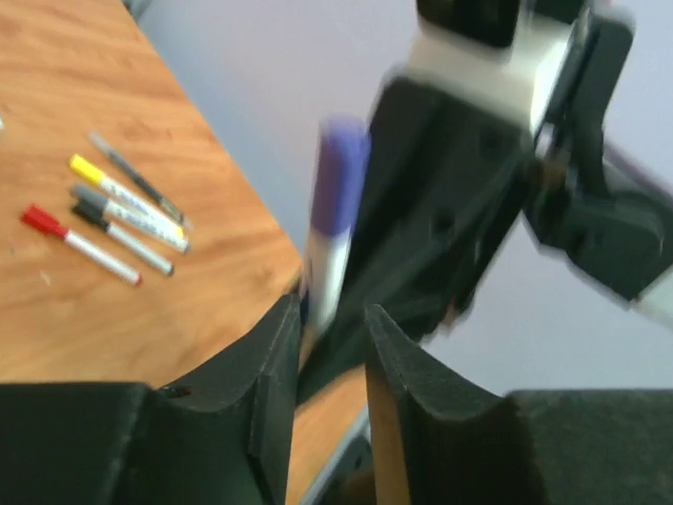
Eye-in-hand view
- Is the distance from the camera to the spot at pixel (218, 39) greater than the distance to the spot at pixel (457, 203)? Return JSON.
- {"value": true}
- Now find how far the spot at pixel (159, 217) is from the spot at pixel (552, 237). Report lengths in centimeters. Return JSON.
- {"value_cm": 37.0}
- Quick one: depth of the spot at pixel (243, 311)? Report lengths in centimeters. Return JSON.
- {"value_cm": 49.3}
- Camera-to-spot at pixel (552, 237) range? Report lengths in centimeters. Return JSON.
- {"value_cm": 24.0}
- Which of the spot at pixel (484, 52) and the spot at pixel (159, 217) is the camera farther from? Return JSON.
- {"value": "spot at pixel (159, 217)"}
